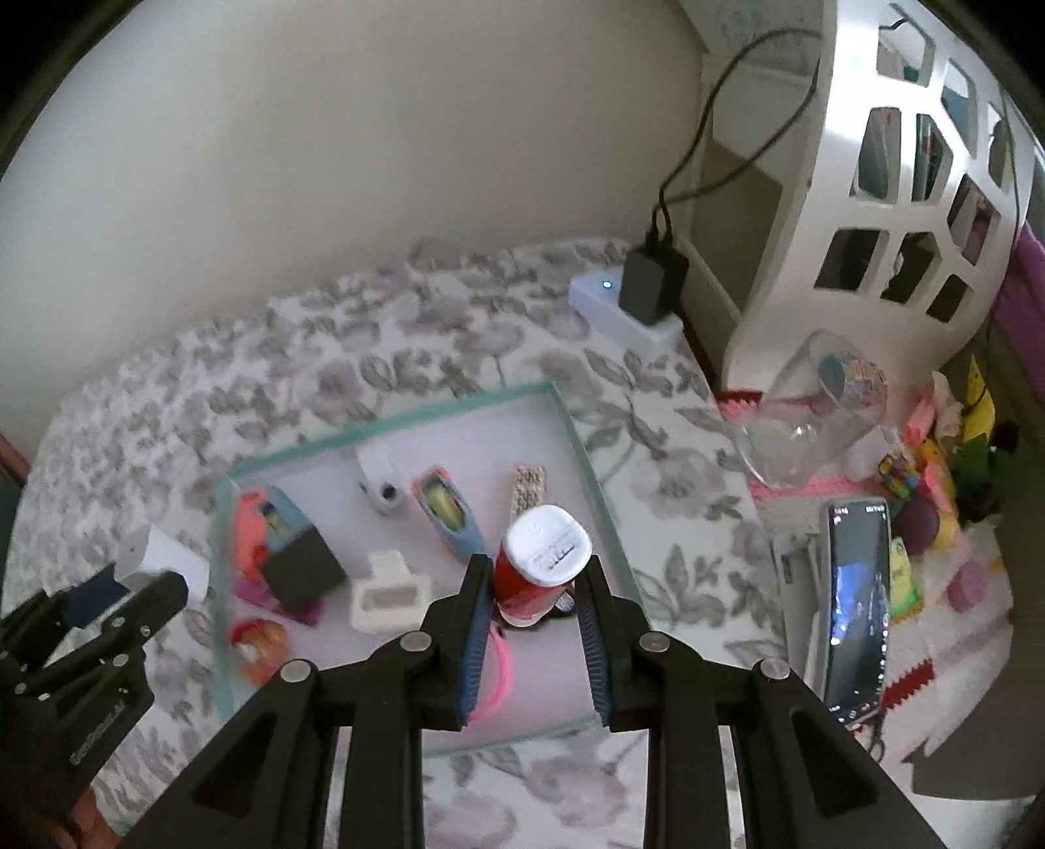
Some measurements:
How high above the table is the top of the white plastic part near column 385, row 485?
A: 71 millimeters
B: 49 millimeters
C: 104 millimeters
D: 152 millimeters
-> B
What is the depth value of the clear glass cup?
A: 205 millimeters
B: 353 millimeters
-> A
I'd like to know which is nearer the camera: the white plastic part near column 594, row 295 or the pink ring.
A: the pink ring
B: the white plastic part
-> A
